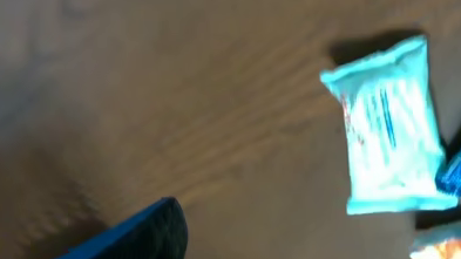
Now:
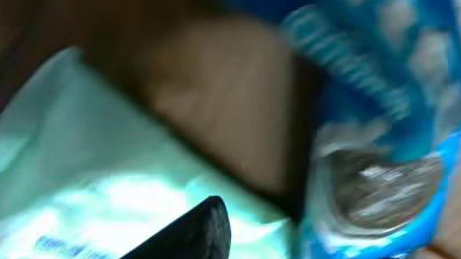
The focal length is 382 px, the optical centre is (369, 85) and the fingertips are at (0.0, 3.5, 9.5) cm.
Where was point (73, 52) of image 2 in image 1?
[425, 36]
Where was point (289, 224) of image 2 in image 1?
[444, 156]
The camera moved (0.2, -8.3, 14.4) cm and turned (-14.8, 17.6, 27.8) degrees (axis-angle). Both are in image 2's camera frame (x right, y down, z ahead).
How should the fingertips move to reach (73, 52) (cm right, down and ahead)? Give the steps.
In image 1: (425, 36)
Lens distortion: small
With the camera's turn undone = (425, 36) rotated by (14.8, -17.6, -27.8) degrees = (253, -62)
Shift in x = 253 - 73 = 180 px
Pixels from centre = 253 - 369 = -116 px
Depth = (focal length · move right - pixels from centre · move ahead) / shift = (382 · 0.2 - (-116) · 14.4) / 180 = (76.4 - (-1670.4)) / 180 = 1746.8 / 180 = 9.7 cm
Right of the camera = (x - centre x) · depth / focal length = (73 - 369) · 9.7 / 382 = -7.5 cm
Down from the camera = (y - centre y) · depth / focal length = (52 - 85) · 9.7 / 382 = -0.8 cm
From the fingertips = (right, down, depth) - fingertips = (-7.5, -0.8, 9.7) - (0.0, 3.5, 9.5) = (-7.5, -4.3, 0.2) cm
Between the fingers? no
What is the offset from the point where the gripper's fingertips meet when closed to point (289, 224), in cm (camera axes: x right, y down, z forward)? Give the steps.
In image 1: (444, 156)
Lens distortion: small
With the camera's turn undone = (444, 156) rotated by (14.8, -17.6, -27.8) degrees = (330, 45)
Shift in y = 45 - 224 = -179 px
Pixels from centre = 45 - 85 = -40 px
Depth = (focal length · move down - pixels from centre · move ahead) / shift = (382 · (-8.3) - (-40) · 14.4) / (-179) = (-3170.6 - (-576)) / (-179) = -2594.6 / (-179) = 14.5 cm
Right of the camera = (x - centre x) · depth / focal length = (289 - 369) · 14.5 / 382 = -3.0 cm
Down from the camera = (y - centre y) · depth / focal length = (224 - 85) · 14.5 / 382 = 5.3 cm
From the fingertips = (right, down, depth) - fingertips = (-3.0, 5.3, 14.5) - (0.0, 3.5, 9.5) = (-3.0, 1.8, 5.0) cm
Between the fingers? no
